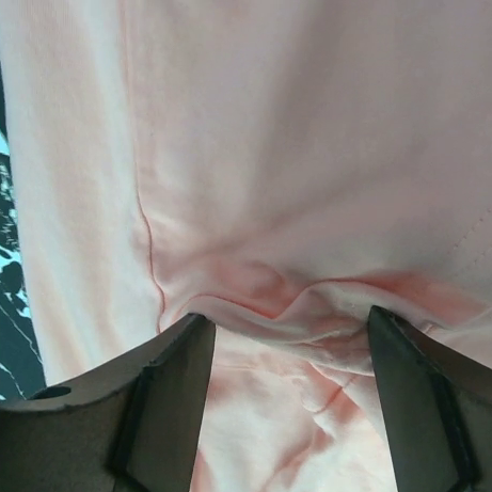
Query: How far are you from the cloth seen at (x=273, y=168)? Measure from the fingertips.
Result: approx. 5.2 centimetres
